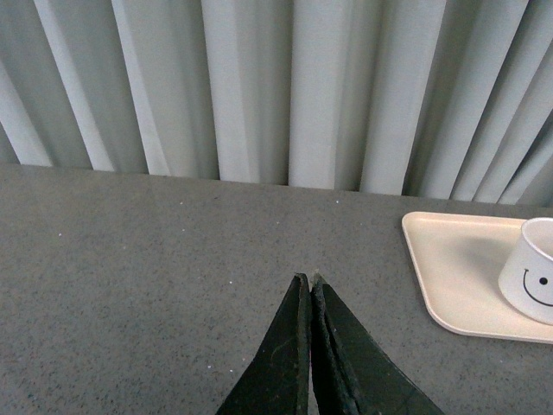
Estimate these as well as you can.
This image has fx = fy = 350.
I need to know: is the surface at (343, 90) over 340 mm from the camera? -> yep
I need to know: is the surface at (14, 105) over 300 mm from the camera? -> yep
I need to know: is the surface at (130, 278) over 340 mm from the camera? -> yep
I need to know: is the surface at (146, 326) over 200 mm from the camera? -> yep
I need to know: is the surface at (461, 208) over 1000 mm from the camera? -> nope
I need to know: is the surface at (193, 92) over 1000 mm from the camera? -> nope
